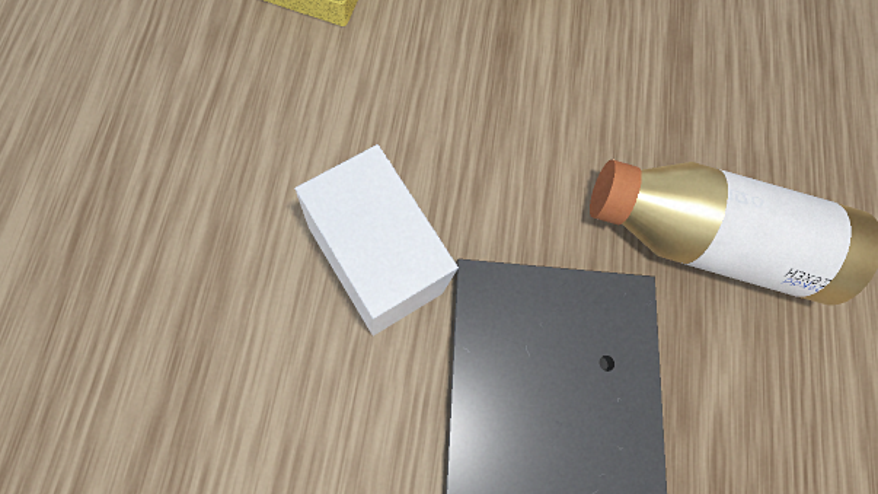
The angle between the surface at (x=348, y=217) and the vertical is 90 degrees.
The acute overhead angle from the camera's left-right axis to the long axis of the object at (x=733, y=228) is 15 degrees.
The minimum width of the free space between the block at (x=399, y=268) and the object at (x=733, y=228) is 8 cm.
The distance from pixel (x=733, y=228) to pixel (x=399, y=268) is 15 cm.
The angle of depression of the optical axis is 73 degrees.
